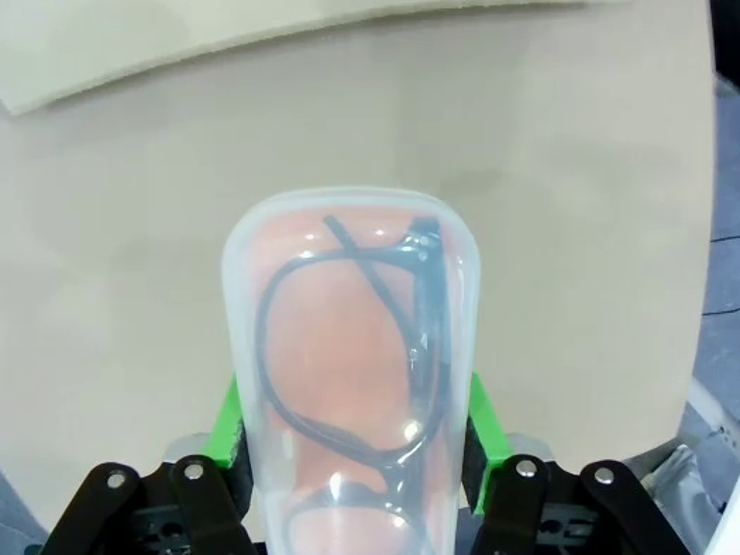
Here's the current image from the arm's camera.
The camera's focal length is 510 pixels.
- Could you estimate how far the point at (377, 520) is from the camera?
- From where the picture was taken, the point at (377, 520) is about 5.0 inches away.
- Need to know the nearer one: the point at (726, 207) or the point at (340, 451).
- Between the point at (726, 207) and the point at (340, 451), the one that comes first in depth is the point at (340, 451).
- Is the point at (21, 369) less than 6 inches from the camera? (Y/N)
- N
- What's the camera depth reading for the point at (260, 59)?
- The camera sees the point at (260, 59) at a depth of 9.4 inches.
